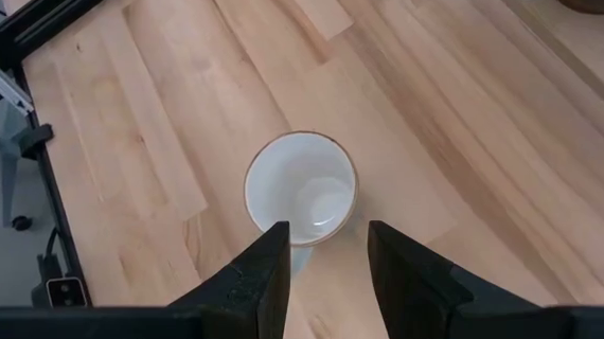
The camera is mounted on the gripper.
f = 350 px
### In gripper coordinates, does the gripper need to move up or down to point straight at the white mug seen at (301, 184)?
Down.

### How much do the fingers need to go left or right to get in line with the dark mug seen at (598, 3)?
181 millimeters to the right.

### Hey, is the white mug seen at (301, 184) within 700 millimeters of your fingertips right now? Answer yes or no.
Yes.

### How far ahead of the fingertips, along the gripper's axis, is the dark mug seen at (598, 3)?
Around 151 millimeters.

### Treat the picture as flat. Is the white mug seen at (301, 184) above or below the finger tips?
Above.

